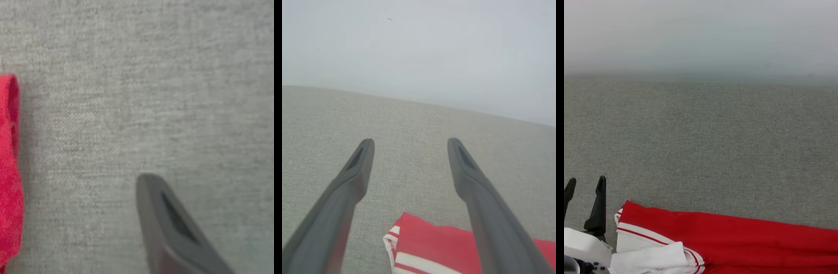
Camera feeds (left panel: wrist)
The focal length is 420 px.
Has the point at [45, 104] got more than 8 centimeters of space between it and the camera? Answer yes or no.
Yes.
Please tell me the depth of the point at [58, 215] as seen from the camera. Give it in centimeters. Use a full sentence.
In this image, the depth of the point at [58, 215] is roughly 13.9 centimeters.
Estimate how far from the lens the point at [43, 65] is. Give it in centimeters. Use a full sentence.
The distance between the lens and the point at [43, 65] is 14.7 centimeters.
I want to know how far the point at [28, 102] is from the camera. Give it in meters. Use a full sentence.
The estimated depth of the point at [28, 102] from the camera is 0.145 meters.
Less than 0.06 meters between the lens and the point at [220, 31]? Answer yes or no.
No.
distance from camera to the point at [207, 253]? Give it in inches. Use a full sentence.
Relative to the camera, the point at [207, 253] sits at a depth of 3.4 inches.
